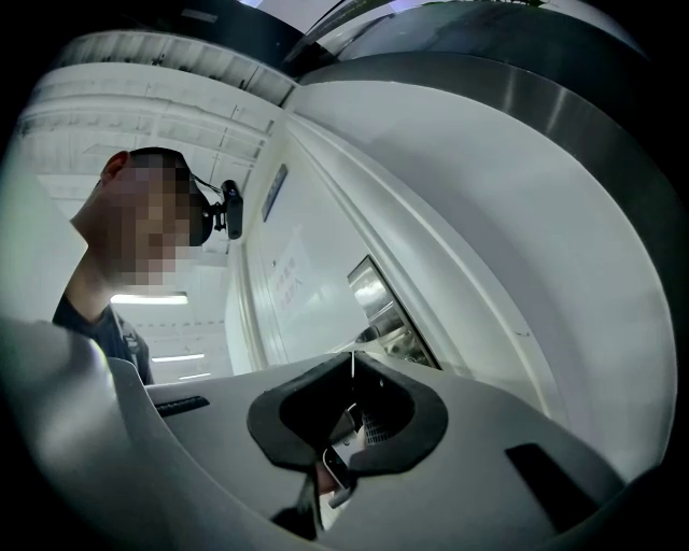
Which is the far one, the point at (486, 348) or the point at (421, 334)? the point at (421, 334)
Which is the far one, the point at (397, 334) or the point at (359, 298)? the point at (359, 298)
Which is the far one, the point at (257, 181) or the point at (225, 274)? the point at (225, 274)
